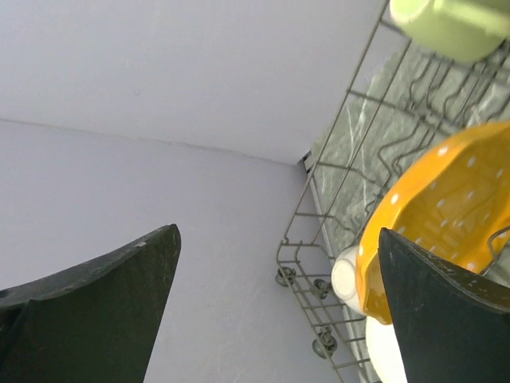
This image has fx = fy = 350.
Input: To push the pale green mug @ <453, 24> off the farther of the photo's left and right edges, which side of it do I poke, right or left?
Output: right
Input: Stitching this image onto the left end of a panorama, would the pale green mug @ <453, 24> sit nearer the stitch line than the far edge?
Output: yes
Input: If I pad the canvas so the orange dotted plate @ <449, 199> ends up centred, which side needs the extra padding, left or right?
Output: right
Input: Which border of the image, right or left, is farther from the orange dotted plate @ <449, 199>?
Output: left
